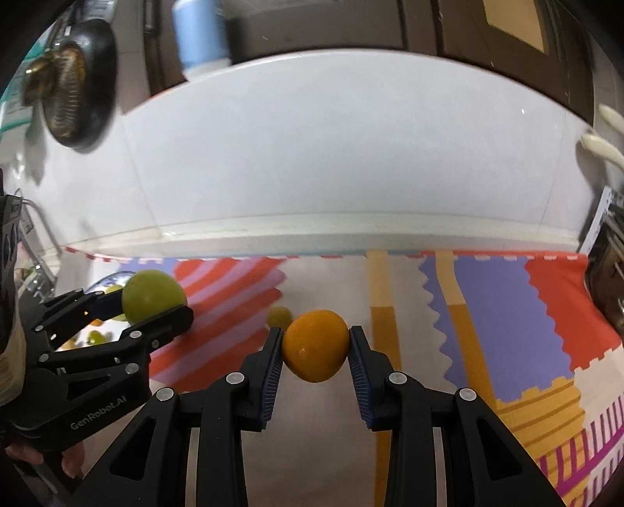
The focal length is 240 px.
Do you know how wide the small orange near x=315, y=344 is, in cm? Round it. 3 cm
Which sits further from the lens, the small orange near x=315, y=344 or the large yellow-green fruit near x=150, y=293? The large yellow-green fruit
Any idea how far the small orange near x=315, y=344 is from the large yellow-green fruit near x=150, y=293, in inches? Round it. 4 in
